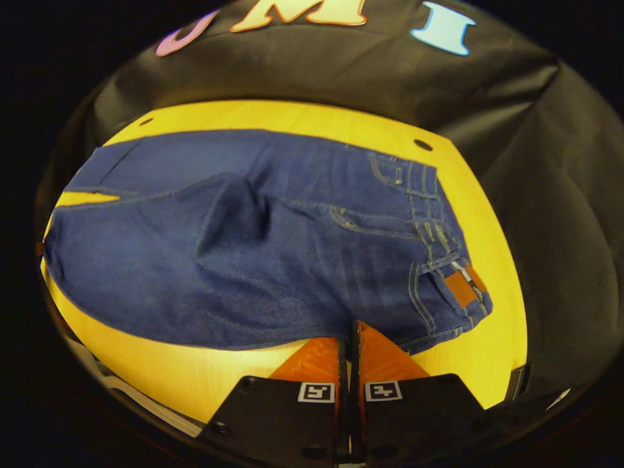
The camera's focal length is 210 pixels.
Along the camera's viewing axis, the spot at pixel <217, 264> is 0.18 meters out.
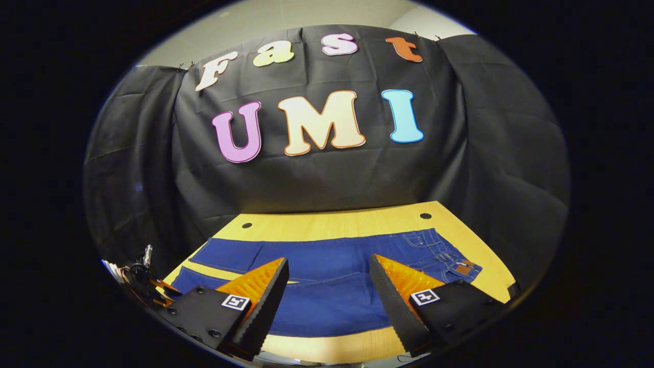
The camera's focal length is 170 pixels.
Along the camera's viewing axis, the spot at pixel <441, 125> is 0.61 meters out.
